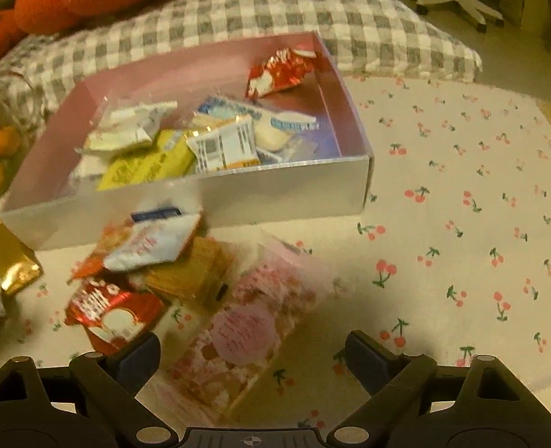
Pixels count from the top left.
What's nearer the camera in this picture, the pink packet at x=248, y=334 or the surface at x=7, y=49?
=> the pink packet at x=248, y=334
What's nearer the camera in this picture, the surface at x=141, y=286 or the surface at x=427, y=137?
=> the surface at x=141, y=286
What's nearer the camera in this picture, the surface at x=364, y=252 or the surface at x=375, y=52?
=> the surface at x=364, y=252
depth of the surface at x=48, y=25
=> 12 inches
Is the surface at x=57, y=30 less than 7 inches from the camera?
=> no
